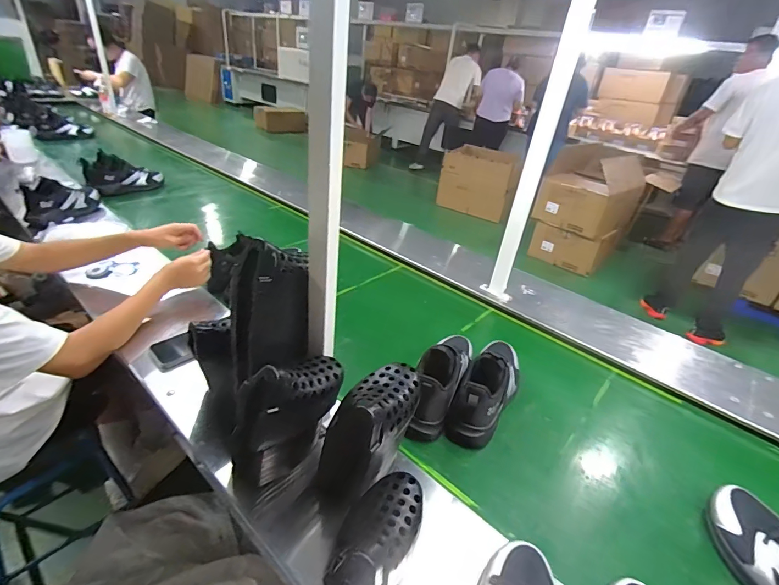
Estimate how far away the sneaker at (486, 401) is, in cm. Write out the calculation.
Opposite edges: (508, 343), (461, 447)
True size across the view ~ 22.4 cm
Size in the image = sqrt((508 - 461)**2 + (447 - 343)**2) = 114 px
Focal length ~ 390 px
Depth = focal length * true size / size in the image = 390 * 22.4 / 114 = 76.6 cm
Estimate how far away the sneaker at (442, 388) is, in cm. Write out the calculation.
Opposite edges: (454, 335), (413, 440)
True size across the view ~ 22.4 cm
Size in the image = sqrt((454 - 413)**2 + (440 - 335)**2) = 113 px
Depth = focal length * true size / size in the image = 390 * 22.4 / 113 = 77.3 cm
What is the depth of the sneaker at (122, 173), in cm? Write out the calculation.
Opposite edges: (80, 158), (157, 189)
True size across the view ~ 31.9 cm
Size in the image = sqrt((157 - 80)**2 + (189 - 158)**2) = 83 px
Depth = focal length * true size / size in the image = 390 * 31.9 / 83 = 149.9 cm
